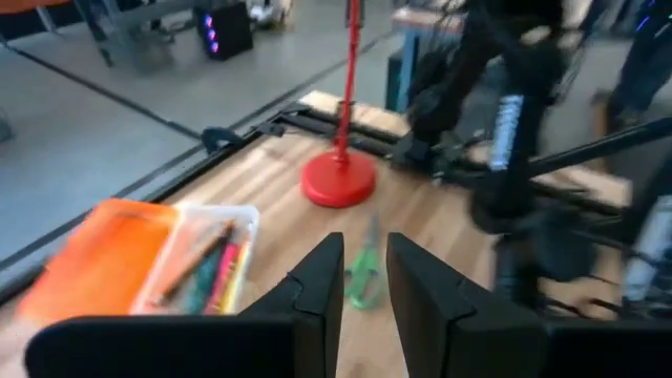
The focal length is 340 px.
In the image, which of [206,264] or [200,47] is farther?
[200,47]

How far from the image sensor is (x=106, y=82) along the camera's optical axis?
3.016 m

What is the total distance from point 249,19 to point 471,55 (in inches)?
136.60

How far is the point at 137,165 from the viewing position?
213.2cm

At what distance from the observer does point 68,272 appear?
518 millimetres

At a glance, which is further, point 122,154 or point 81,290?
point 122,154

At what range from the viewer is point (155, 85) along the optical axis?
296.5cm

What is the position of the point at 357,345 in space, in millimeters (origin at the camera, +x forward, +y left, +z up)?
(440, -25, -200)

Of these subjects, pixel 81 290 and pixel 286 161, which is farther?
pixel 286 161

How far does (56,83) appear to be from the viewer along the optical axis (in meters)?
3.011

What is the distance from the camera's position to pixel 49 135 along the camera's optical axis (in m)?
2.387

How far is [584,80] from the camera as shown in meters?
2.806

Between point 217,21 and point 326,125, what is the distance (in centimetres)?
292.3

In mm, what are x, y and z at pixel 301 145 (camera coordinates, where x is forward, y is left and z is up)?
(787, 84, 107)

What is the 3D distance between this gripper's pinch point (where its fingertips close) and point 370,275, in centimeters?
42.2

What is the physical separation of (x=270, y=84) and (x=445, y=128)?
8.582ft

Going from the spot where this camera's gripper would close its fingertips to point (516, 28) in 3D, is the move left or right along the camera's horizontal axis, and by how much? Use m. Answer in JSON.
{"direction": "right", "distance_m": 0.180}

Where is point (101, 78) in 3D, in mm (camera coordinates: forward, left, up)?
(3090, 2178, 1044)

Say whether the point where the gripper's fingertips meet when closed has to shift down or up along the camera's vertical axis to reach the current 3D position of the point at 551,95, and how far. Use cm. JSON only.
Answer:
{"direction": "up", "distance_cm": 12.3}

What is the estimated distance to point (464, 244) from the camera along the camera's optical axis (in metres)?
0.565

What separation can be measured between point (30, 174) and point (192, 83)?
140.3 cm

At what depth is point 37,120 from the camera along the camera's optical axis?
2546 millimetres

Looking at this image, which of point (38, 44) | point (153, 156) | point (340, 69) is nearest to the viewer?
point (153, 156)

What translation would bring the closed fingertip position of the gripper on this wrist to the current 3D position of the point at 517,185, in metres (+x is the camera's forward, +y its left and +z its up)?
(0.299, -0.206, 0.027)

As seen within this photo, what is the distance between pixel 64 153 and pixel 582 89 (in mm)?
3822

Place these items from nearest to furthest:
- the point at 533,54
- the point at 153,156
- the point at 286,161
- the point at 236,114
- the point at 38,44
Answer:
the point at 533,54
the point at 286,161
the point at 153,156
the point at 236,114
the point at 38,44

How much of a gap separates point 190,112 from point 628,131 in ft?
8.903
